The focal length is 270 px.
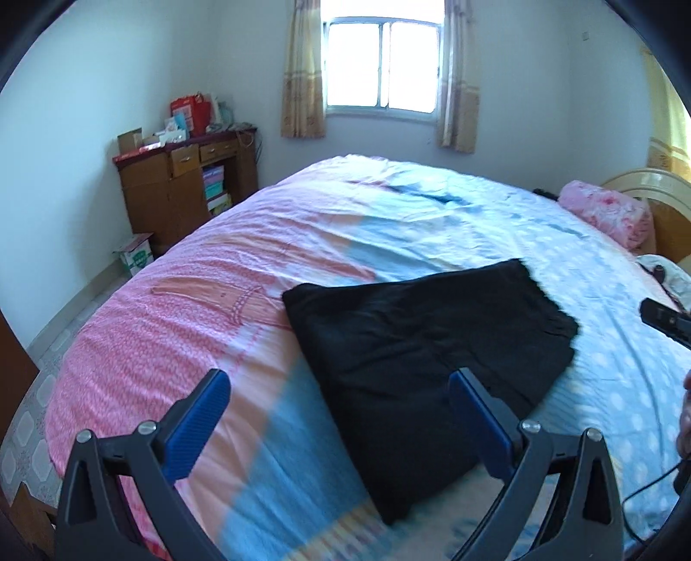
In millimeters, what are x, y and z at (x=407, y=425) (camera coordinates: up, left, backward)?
(-90, -49, -164)

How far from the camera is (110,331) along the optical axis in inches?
8.91

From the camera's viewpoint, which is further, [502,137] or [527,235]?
[502,137]

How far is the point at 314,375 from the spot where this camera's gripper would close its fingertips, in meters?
0.094

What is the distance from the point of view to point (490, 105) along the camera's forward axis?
1.452 meters

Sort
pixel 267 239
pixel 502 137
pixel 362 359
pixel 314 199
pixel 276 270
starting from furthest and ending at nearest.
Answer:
pixel 502 137
pixel 314 199
pixel 267 239
pixel 276 270
pixel 362 359

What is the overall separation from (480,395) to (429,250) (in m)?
0.365

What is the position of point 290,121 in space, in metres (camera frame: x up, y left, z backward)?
(1.439, 0.386, -1.816)

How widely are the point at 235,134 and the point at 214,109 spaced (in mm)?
425

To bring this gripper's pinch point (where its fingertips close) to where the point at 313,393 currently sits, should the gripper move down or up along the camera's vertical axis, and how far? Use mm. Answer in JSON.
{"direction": "down", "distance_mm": 45}

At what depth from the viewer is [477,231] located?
1.660 feet

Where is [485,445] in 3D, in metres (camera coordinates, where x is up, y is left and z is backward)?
(-0.051, -0.051, -0.070)

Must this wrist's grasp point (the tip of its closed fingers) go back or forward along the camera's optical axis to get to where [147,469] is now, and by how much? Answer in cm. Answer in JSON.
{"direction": "back", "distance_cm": 8.7}

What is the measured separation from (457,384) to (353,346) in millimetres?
135

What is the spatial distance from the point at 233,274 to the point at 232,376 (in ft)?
0.468

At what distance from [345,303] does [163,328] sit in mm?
199

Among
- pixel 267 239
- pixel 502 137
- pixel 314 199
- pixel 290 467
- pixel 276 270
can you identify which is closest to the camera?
pixel 290 467

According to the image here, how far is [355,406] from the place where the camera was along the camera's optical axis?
18.2cm

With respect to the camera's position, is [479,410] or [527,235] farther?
[527,235]

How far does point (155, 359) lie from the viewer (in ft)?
0.681

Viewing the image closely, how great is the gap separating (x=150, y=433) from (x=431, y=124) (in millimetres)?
2328

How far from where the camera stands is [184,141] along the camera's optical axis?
1.218m

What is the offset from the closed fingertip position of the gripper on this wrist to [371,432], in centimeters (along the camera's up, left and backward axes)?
(-6.0, -2.4, -3.4)

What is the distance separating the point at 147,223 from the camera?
4.638ft

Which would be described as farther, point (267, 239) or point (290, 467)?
point (267, 239)

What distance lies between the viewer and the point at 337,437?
181 millimetres

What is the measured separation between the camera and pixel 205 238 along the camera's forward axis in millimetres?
388
